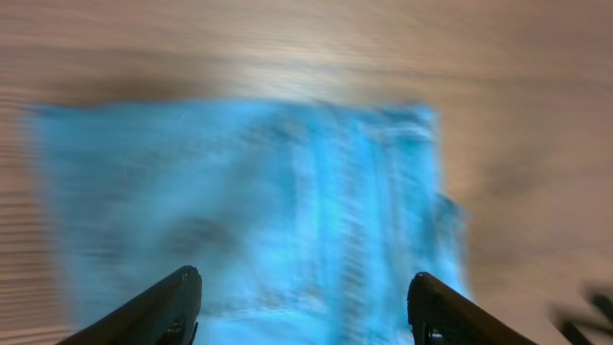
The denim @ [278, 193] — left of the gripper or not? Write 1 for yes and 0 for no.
1
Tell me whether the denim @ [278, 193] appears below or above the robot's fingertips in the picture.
The denim @ [278, 193] appears above the robot's fingertips in the picture.
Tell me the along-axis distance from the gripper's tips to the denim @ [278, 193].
169 millimetres in the pointing direction.
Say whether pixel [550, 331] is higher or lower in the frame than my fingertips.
In the frame, pixel [550, 331] appears lower than the fingertips.
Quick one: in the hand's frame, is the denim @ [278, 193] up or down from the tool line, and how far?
The gripper should go 65 millimetres down.
